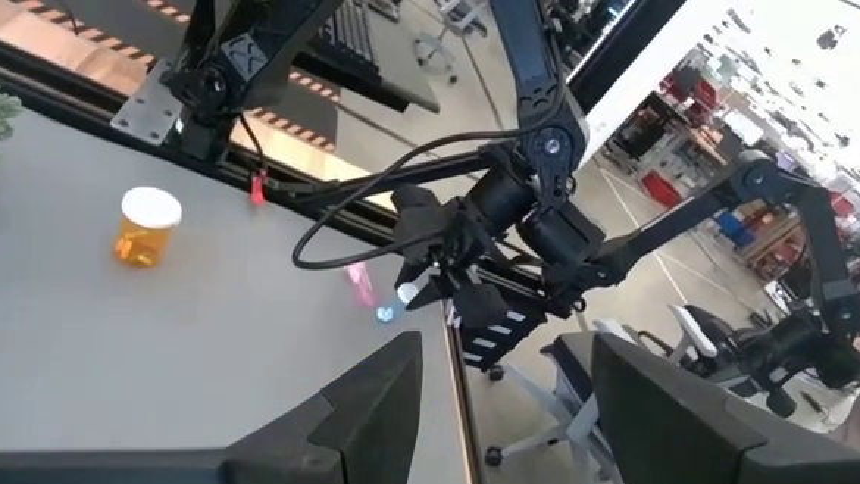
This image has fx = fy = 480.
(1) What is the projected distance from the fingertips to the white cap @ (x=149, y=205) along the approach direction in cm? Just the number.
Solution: 31.7
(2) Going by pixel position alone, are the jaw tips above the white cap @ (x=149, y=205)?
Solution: no
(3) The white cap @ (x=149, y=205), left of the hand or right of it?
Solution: left
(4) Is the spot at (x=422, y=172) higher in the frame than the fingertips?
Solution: yes
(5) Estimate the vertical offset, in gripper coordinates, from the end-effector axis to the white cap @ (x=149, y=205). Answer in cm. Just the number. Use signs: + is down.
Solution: 3.5
